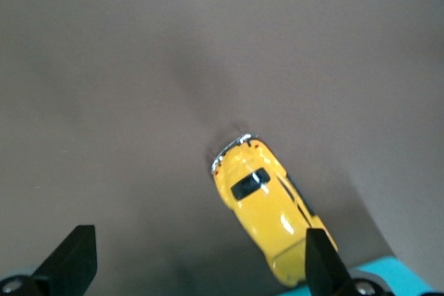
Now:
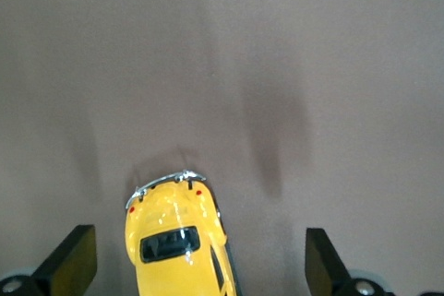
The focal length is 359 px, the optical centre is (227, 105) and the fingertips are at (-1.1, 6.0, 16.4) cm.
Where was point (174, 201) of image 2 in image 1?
[242, 157]
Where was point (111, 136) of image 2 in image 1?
[183, 131]
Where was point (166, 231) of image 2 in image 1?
[244, 178]
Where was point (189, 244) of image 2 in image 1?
[262, 180]
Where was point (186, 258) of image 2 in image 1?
[264, 190]
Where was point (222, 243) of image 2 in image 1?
[284, 174]
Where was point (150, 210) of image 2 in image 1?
[229, 168]
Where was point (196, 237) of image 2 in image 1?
[265, 174]
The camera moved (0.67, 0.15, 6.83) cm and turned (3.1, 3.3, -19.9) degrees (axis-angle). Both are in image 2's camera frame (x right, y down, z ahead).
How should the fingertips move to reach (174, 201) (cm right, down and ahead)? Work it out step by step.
Same point in image 1: (242, 157)
Lens distortion: small
With the camera's turn undone = (242, 157) rotated by (-3.1, -3.3, 19.9) degrees = (200, 175)
Parallax in x = 200 - 174 = 26 px
Pixels from centre = 200 - 227 = -27 px
Depth = (focal length · move right - pixels from centre · move ahead) / parallax = (359 · 0.67 - (-27) · 6.83) / 26 = (240.53 - (-184.41)) / 26 = 424.94 / 26 = 16.3 cm
Right of the camera = (x - centre x) · depth / focal length = (174 - 227) · 16.3 / 359 = -2.4 cm
Down from the camera = (y - centre y) · depth / focal length = (201 - 105) · 16.3 / 359 = 4.4 cm
Offset = (right, down, depth) - fingertips = (-2.4, 4.4, 16.3) - (-1.1, 6.0, 16.4) = (-1.3, -1.6, -0.1) cm
Would closing now pinch that exact spot? maybe
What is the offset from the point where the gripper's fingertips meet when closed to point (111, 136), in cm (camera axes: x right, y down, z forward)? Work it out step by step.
Same point in image 1: (183, 131)
Lens distortion: small
With the camera's turn undone = (183, 131) rotated by (-3.1, -3.3, 19.9) degrees = (152, 130)
Parallax in x = 152 - 111 = 41 px
Pixels from centre = 152 - 227 = -75 px
Depth = (focal length · move right - pixels from centre · move ahead) / parallax = (359 · 0.67 - (-75) · 6.83) / 41 = (240.53 - (-512.25)) / 41 = 752.78 / 41 = 18.4 cm
Right of the camera = (x - centre x) · depth / focal length = (111 - 227) · 18.4 / 359 = -5.9 cm
Down from the camera = (y - centre y) · depth / focal length = (136 - 105) · 18.4 / 359 = 1.6 cm
Offset = (right, down, depth) - fingertips = (-5.9, 1.6, 18.4) - (-1.1, 6.0, 16.4) = (-4.8, -4.4, 2.0) cm
Would closing now pinch that exact spot? no
